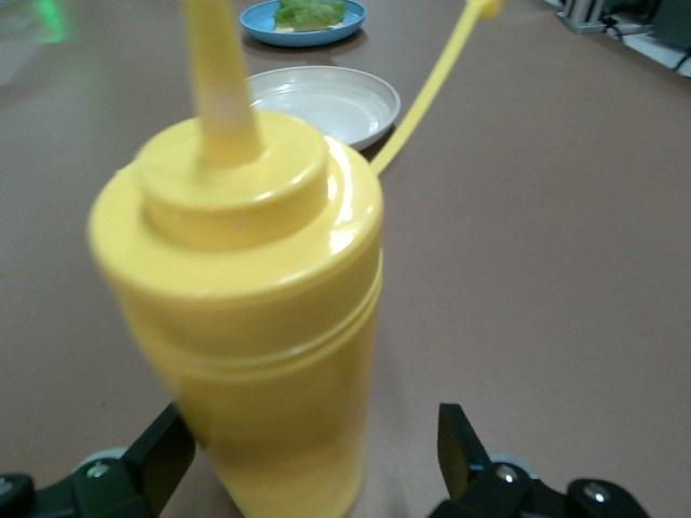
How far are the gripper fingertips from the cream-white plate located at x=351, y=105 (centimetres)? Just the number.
38.2
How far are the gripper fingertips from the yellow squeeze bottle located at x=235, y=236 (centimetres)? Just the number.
10.4
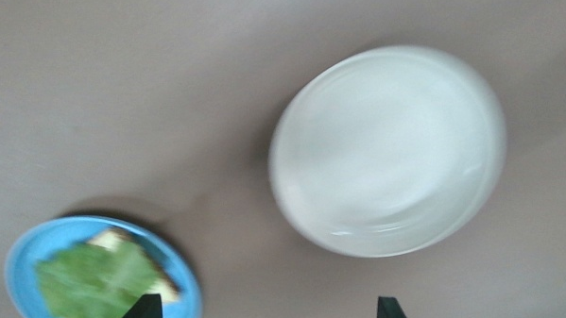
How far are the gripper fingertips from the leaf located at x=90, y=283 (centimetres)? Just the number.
29.9
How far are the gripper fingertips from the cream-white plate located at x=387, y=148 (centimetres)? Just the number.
21.6
